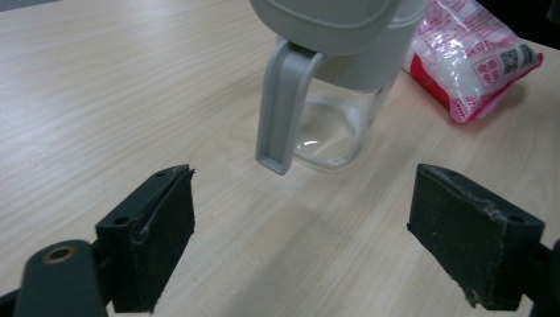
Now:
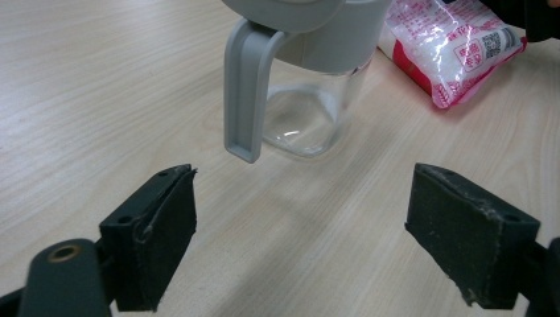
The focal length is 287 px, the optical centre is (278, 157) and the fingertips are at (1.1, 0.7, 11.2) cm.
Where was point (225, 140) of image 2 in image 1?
[256, 152]
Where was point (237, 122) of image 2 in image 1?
[270, 135]
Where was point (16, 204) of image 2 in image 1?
[56, 209]
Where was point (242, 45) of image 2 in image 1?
[281, 64]
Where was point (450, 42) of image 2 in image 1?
[468, 58]
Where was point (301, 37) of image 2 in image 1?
[336, 57]
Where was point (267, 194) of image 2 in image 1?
[294, 205]
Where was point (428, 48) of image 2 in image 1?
[447, 63]
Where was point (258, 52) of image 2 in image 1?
[298, 71]
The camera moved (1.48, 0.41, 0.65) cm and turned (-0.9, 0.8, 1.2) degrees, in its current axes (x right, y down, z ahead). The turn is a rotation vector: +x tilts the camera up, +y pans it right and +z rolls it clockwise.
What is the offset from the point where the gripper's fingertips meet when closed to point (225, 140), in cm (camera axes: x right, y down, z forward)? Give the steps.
Match in image 1: (256, 152)
Lens distortion: small
With the camera's turn undone = (256, 152) rotated by (0.9, -0.8, -1.2) degrees = (252, 148)
Disparity in x = 252 - 225 = 27 px
Pixels from centre = 252 - 278 = -26 px
Depth = (focal length * move right - pixels from centre * move ahead) / disparity = (287 * 1.48 - (-26) * 0.65) / 27 = (424.76 - (-16.9)) / 27 = 441.66 / 27 = 16.4 cm
Right of the camera = (x - centre x) * depth / focal length = (225 - 278) * 16.4 / 287 = -3.0 cm
Down from the camera = (y - centre y) * depth / focal length = (140 - 157) * 16.4 / 287 = -1.0 cm
From the fingertips = (right, down, depth) - fingertips = (-3.0, -1.0, 16.4) - (1.1, 0.7, 11.2) = (-4.1, -1.7, 5.2) cm
Between the fingers? no
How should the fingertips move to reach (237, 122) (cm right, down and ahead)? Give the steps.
Match in image 1: (270, 135)
Lens distortion: small
With the camera's turn undone = (270, 135) rotated by (0.9, -0.8, -1.2) degrees = (265, 131)
Disparity in x = 265 - 237 = 28 px
Pixels from centre = 265 - 278 = -13 px
Depth = (focal length * move right - pixels from centre * move ahead) / disparity = (287 * 1.48 - (-13) * 0.65) / 28 = (424.76 - (-8.45)) / 28 = 433.21 / 28 = 15.5 cm
Right of the camera = (x - centre x) * depth / focal length = (237 - 278) * 15.5 / 287 = -2.2 cm
Down from the camera = (y - centre y) * depth / focal length = (122 - 157) * 15.5 / 287 = -1.9 cm
From the fingertips = (right, down, depth) - fingertips = (-2.2, -1.9, 15.5) - (1.1, 0.7, 11.2) = (-3.3, -2.6, 4.3) cm
Between the fingers? no
